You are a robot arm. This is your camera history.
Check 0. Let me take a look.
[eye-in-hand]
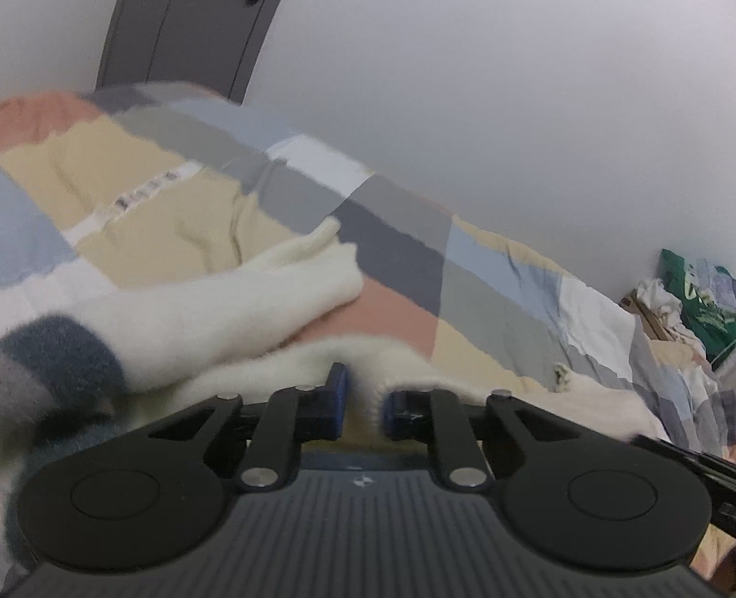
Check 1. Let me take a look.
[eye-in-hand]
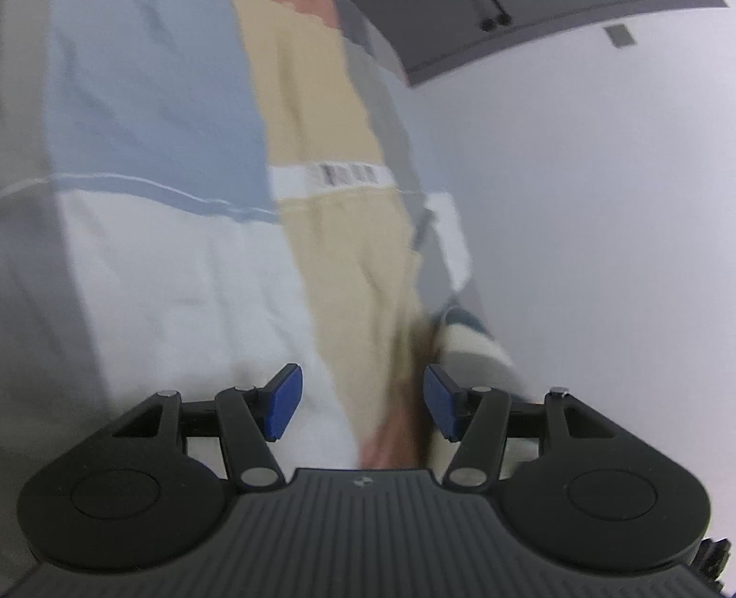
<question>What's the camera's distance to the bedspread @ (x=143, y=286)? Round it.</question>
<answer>~0.15 meters</answer>
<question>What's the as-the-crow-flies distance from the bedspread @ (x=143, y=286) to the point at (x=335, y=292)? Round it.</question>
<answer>~0.17 meters</answer>
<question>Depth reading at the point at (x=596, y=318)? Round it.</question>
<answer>~1.18 meters</answer>
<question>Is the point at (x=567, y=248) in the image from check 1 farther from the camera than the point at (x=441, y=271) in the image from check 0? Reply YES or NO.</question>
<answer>YES</answer>
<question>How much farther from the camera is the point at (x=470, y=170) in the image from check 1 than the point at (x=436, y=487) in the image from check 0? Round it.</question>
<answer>1.20 meters</answer>
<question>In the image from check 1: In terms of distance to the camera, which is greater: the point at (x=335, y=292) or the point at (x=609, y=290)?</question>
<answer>the point at (x=609, y=290)</answer>
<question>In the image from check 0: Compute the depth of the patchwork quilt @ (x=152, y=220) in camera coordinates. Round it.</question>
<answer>~0.32 meters</answer>
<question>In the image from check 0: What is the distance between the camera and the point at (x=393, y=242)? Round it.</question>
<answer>~0.50 meters</answer>
